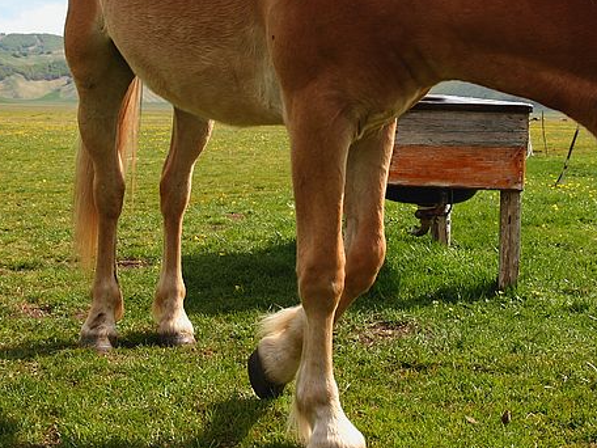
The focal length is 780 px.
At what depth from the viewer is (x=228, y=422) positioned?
429cm

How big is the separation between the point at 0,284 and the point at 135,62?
11.7 feet

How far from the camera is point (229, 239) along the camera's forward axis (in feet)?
32.9

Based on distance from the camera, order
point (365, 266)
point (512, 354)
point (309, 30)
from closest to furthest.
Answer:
1. point (309, 30)
2. point (365, 266)
3. point (512, 354)

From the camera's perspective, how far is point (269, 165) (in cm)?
2223

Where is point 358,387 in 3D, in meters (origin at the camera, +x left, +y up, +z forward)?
(-0.37, -0.99, 4.84)

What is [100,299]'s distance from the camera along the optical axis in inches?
224

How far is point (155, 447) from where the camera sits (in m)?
4.00

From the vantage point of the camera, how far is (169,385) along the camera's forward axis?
4.83m

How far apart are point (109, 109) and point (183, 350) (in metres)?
1.82

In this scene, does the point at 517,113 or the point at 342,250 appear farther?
the point at 517,113

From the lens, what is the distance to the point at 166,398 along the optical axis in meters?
4.64

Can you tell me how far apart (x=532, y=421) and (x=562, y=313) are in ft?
8.14

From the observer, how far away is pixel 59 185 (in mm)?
16438

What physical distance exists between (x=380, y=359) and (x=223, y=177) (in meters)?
13.9

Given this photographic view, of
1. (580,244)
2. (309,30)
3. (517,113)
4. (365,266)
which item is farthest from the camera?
(580,244)

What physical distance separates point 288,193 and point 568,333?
32.9ft

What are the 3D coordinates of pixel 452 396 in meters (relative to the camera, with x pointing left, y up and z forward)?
(-0.91, -1.01, 4.67)

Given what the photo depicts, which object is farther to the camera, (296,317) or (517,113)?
(517,113)

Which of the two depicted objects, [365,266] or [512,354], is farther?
[512,354]

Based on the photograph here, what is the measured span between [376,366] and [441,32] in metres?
2.57

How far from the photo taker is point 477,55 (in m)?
3.38

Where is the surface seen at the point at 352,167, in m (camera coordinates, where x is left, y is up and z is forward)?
(-0.30, 0.31, 4.24)
